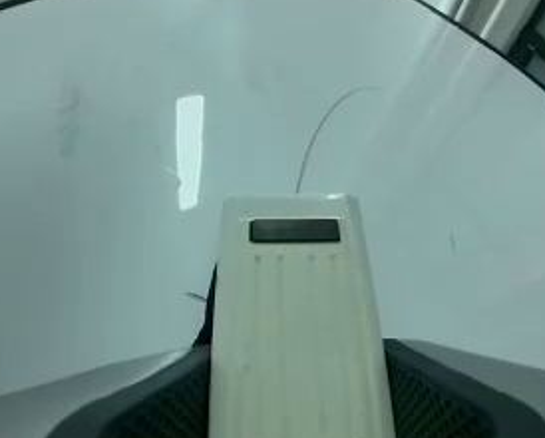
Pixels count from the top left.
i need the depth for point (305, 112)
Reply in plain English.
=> The camera depth at point (305, 112) is 18.6 centimeters.
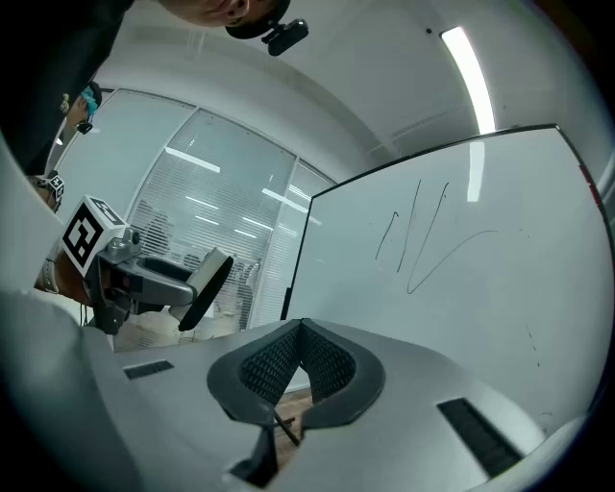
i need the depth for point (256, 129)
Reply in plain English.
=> The camera depth at point (256, 129) is 109.4 centimeters.
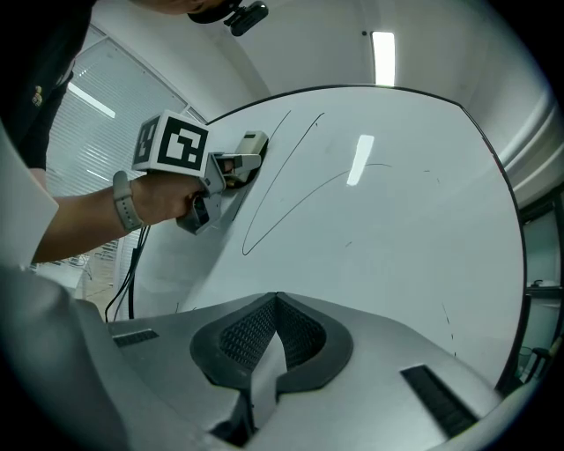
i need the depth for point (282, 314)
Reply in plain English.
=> The camera depth at point (282, 314) is 8.8 centimeters.
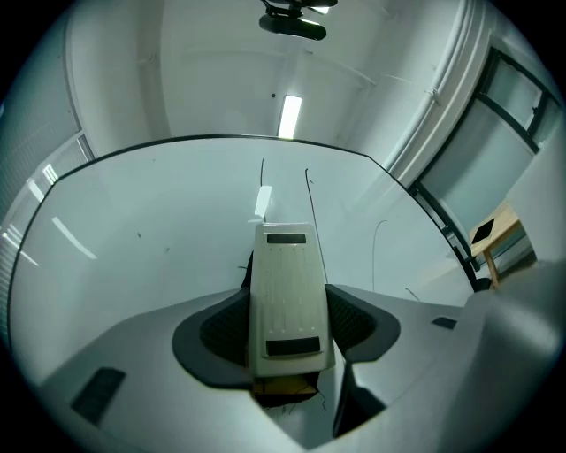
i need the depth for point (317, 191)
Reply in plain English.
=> The camera depth at point (317, 191) is 23.2 centimeters.
